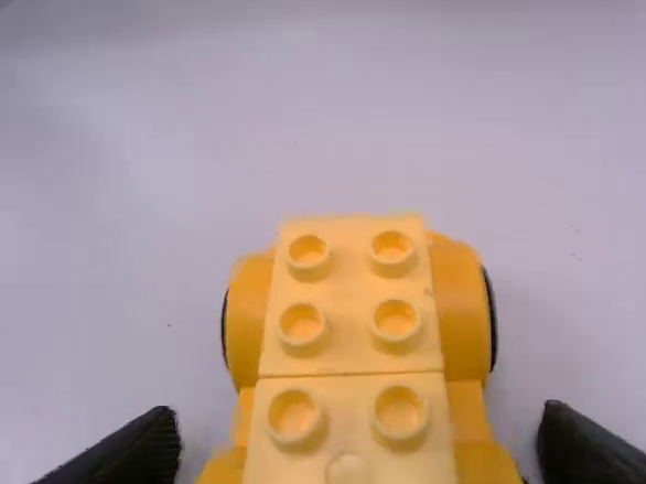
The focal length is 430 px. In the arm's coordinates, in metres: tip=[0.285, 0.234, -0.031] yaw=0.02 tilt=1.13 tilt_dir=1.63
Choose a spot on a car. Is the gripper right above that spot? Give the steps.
Car: pixel (350, 374)
Going straight down, the gripper lands at: (357, 428)
Offset right in the picture ≈ 0.001 m
Offset up in the picture ≈ 0.000 m
Picture right, in the arm's axes = (cos(yaw), sin(yaw)) = (cos(0.02), sin(0.02)) = (1.000, 0.020)
Picture up, in the arm's axes = (-sin(yaw), cos(yaw)) = (-0.020, 1.000)
Move = offset right · picture right + offset up · picture up = 0.001 · (1.000, 0.020) + 0.000 · (-0.020, 1.000) = (0.001, 0.000) m
New position = tip + move = (0.285, 0.234) + (0.001, 0.000) = (0.286, 0.234) m
Length of the move = √(0.001² + 0.000²) = 0.001 m
Lined up (within 0.02 m)? 0.001 < 0.02, so yes
